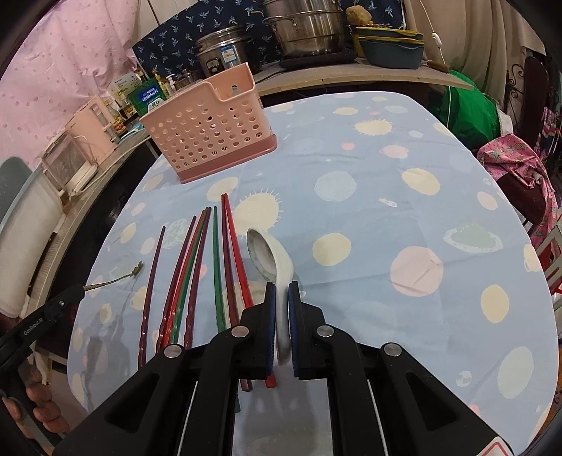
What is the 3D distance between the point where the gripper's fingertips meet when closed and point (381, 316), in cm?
7.8

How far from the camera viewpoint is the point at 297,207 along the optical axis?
9.21 inches

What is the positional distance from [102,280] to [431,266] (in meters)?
0.453

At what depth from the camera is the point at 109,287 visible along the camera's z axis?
0.255 metres

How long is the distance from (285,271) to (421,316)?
0.111 metres

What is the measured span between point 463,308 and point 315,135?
30.8cm

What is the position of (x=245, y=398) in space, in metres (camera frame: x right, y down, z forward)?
(-0.029, 0.126, 0.133)

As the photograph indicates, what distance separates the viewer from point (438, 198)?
0.187m

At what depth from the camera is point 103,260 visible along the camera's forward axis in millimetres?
306

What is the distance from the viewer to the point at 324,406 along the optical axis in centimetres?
11.6

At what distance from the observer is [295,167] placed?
10.93 inches

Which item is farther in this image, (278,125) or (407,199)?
(278,125)

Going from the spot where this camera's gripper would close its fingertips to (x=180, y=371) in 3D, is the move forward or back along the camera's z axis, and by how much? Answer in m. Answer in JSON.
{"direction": "back", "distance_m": 0.074}

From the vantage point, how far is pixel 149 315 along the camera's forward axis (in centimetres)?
20.5

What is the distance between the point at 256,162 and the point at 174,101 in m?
0.159

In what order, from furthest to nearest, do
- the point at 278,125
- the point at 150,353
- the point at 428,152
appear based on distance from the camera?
the point at 278,125 > the point at 428,152 > the point at 150,353

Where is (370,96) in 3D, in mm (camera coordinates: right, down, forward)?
(201, -318, 392)

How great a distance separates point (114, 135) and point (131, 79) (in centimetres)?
38.5

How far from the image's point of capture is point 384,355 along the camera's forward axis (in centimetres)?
6.2

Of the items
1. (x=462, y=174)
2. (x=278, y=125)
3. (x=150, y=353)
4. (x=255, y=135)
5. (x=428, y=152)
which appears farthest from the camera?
(x=278, y=125)

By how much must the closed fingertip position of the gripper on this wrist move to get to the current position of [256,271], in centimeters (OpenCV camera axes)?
(-2.5, -0.3, 7.3)

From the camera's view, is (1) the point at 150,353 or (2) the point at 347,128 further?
(2) the point at 347,128

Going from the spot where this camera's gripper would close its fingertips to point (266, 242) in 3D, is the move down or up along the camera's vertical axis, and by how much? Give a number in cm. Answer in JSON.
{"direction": "up", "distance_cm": 3.2}

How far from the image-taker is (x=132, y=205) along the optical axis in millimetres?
384

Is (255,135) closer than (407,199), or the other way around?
(407,199)

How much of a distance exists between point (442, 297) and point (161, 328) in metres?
0.266

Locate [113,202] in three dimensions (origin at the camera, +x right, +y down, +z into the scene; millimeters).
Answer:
(-573, -114, 569)
